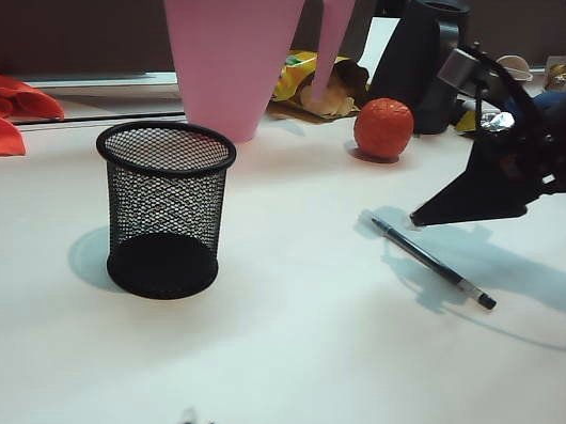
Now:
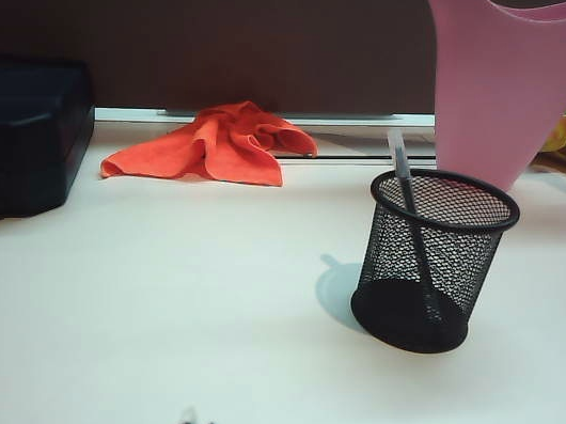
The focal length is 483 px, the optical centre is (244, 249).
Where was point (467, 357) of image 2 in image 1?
[220, 293]
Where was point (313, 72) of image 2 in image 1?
[46, 27]
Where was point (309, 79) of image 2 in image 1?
[43, 36]
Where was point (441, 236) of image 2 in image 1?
[176, 184]
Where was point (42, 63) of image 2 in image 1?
out of view
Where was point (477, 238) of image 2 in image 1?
[207, 180]
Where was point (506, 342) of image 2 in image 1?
[253, 272]
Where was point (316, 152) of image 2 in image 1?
[63, 115]
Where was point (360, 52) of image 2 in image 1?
[94, 7]
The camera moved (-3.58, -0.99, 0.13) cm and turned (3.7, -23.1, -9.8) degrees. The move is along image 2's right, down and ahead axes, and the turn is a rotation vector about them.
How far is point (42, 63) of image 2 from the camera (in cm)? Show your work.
In image 1: out of view, so can't triangulate
Depth by eye ≈ 58.6 cm
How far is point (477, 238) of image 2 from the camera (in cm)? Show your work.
In image 1: (207, 180)
Lens distortion: small
Without the rotation = (207, 180) rotated by (-3.7, 23.1, 9.8) degrees = (417, 221)
Disparity in x = 417 − 477 = -60 px
Pixels from centre = 417 − 244 = 173 px
Depth = (focal length × move right − pixels from centre × move ahead) / disparity = (483 × (-3.58) − 173 × 0.13) / (-60) = (-1729.14 − 22.49) / (-60) = -1751.63 / (-60) = 29.2 cm
